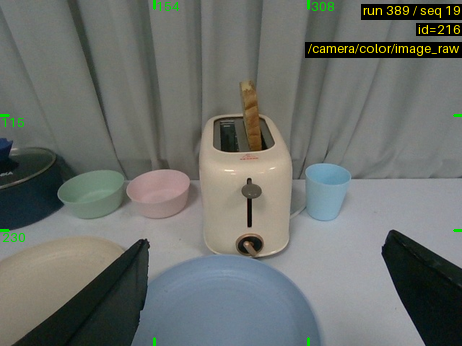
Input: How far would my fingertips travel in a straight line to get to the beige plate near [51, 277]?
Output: I estimate 41.7 centimetres.
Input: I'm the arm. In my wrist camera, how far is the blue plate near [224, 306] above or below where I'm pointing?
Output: About 25.1 centimetres down.
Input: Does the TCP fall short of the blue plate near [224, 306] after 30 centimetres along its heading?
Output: no
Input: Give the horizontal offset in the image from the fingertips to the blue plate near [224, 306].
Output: Roughly 1.7 centimetres to the left for the blue plate near [224, 306].
